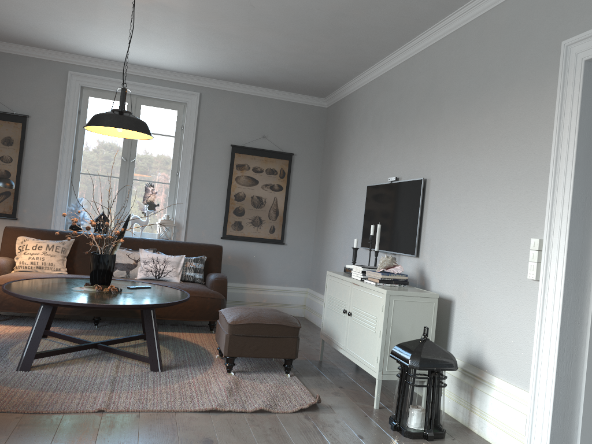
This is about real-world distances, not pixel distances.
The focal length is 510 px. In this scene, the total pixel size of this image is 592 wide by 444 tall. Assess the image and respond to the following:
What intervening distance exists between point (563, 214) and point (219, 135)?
14.2ft

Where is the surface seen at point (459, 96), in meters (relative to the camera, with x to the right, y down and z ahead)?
(1.16, -0.86, 3.63)

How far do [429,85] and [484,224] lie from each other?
138 centimetres

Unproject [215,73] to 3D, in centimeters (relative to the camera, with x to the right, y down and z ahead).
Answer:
(-90, -164, 578)

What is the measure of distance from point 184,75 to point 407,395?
449cm

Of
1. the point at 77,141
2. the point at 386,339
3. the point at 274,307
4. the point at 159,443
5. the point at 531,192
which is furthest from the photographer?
the point at 274,307

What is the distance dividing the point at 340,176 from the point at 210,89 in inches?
73.9

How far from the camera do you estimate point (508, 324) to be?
2903 mm

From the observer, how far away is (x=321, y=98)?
6.39 m

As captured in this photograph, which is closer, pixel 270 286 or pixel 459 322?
pixel 459 322

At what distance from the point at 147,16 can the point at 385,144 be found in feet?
7.72

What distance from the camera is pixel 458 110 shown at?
362 centimetres

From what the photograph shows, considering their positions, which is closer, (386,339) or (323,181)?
(386,339)

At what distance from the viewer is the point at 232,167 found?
6133 mm

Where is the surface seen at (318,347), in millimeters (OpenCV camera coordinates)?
(209, 1207, 4816)

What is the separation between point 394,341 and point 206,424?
127 cm

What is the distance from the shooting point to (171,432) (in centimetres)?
259

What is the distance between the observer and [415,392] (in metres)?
2.85

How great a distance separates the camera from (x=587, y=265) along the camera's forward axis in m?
2.57

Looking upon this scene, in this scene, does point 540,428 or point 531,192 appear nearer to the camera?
point 540,428

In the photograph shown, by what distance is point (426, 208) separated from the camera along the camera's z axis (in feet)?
12.8

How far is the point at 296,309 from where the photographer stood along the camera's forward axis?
6371mm

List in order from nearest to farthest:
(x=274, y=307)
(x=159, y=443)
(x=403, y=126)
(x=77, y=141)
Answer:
1. (x=159, y=443)
2. (x=403, y=126)
3. (x=77, y=141)
4. (x=274, y=307)
